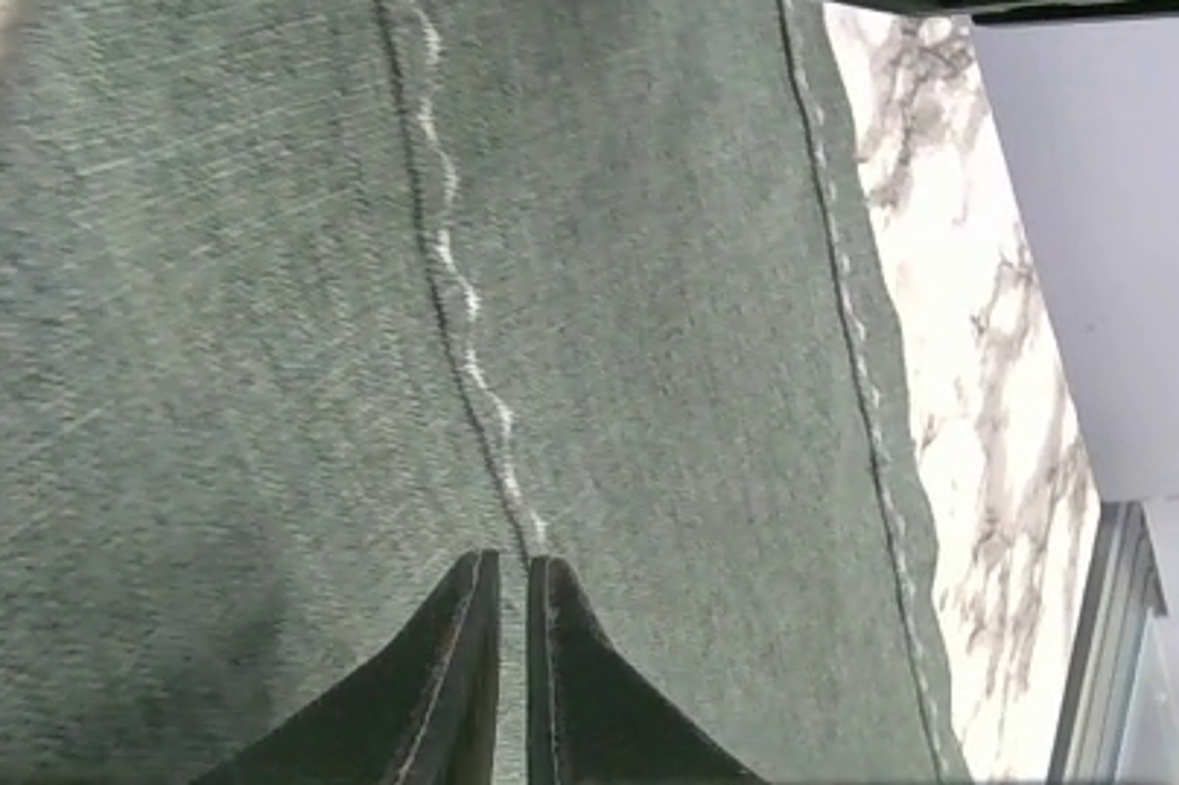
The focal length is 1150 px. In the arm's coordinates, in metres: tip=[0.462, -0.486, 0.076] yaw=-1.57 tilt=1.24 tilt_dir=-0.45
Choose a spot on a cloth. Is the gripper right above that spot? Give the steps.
Cloth: pixel (395, 237)
Where the gripper would land: (327, 581)
Gap right in the image ~ 0.013 m
Gap up in the image ~ 0.057 m
Image right, in the arm's axes = (cos(yaw), sin(yaw)) = (cos(-1.57), sin(-1.57)) = (0.001, -1.000)
Image up, in the arm's axes = (-sin(yaw), cos(yaw)) = (1.000, 0.001)
Move = gap right * image right + gap up * image up = 0.013 * (0.001, -1.000) + 0.057 * (1.000, 0.001) = (0.057, -0.013) m
Target = tip + move = (0.462, -0.486) + (0.057, -0.013) = (0.519, -0.499) m
Distance to move = sqrt(0.057**2 + (-0.013)**2) = 0.058 m
Lined up (within 0.02 m)? 0.058 >= 0.02, so no
